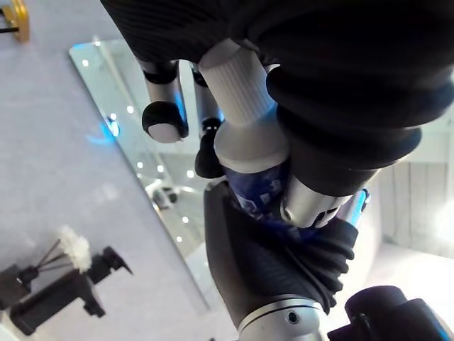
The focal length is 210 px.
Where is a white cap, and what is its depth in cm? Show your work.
Position in the image: (234, 74)
Opposite edges: (213, 94), (262, 68)
Span in pixels = √((262 - 213)² + (94 - 68)²) = 55 px
True span ≈ 2.2 cm
Depth = focal length · true span / span in pixels = 210 · 2.2 / 55 = 8.4 cm
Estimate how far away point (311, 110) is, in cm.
6.1
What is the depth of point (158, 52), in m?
0.090
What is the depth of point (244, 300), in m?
0.137
